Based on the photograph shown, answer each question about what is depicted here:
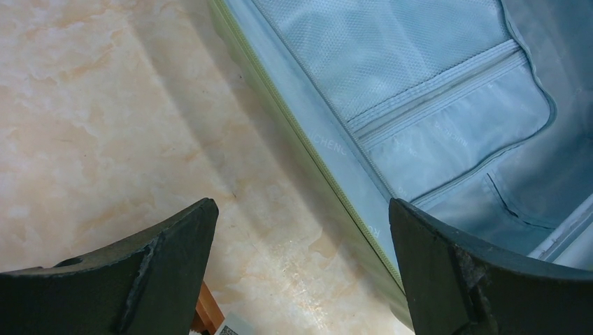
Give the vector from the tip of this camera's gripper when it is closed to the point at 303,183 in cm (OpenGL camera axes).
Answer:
(0.2, 0.2, -17.7)

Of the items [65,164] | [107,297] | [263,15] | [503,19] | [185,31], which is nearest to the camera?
[107,297]

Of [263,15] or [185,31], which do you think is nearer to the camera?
[263,15]

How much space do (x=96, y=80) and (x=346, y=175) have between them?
0.862 ft

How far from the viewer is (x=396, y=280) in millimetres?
206

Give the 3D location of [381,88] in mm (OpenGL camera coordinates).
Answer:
(92, 91, -347)

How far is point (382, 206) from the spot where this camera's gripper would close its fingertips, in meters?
0.104

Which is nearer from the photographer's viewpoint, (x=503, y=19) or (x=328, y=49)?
(x=328, y=49)

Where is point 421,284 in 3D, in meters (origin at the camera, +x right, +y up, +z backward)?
(0.044, -0.043, -0.109)

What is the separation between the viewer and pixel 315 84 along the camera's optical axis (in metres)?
0.237

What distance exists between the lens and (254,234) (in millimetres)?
310

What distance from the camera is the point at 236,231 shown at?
12.09 inches

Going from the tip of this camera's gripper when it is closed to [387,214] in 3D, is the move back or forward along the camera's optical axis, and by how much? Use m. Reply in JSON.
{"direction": "forward", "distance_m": 0.082}

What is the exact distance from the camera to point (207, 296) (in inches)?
10.92

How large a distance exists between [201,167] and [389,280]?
20.6cm

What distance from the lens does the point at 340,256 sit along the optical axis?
326 millimetres

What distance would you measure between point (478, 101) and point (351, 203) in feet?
0.876

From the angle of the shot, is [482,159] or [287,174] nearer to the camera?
[287,174]

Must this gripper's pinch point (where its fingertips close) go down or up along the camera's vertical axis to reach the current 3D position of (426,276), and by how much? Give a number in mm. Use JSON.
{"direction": "down", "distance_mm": 19}

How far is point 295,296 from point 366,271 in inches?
3.24

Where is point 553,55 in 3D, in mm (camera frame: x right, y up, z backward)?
(335, 149, -397)

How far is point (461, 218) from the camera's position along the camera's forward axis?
0.355 metres

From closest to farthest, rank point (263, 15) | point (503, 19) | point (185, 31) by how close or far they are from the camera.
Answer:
point (263, 15) < point (185, 31) < point (503, 19)

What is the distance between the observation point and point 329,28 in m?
0.340

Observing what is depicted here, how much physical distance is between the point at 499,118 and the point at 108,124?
1.455ft

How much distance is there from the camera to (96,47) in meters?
0.298

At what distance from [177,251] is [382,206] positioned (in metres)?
0.166
